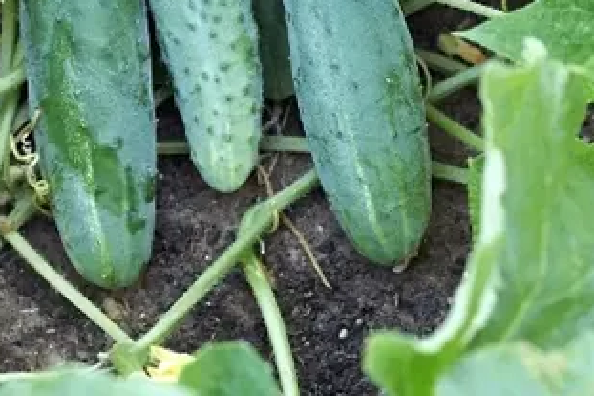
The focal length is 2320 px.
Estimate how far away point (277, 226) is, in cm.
91.0
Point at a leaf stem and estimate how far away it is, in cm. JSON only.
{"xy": [224, 261], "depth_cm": 88.6}
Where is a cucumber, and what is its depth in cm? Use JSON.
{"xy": [344, 52], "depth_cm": 86.5}
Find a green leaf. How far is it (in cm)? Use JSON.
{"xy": [558, 228], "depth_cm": 69.0}
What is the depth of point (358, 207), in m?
0.869
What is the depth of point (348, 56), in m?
0.865
